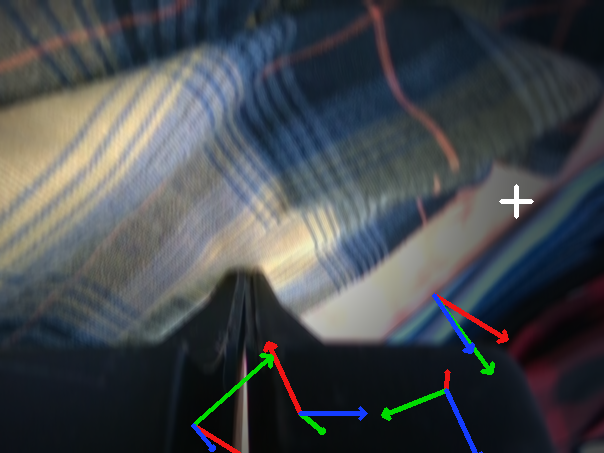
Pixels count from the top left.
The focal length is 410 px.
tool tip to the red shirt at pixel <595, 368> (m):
0.229
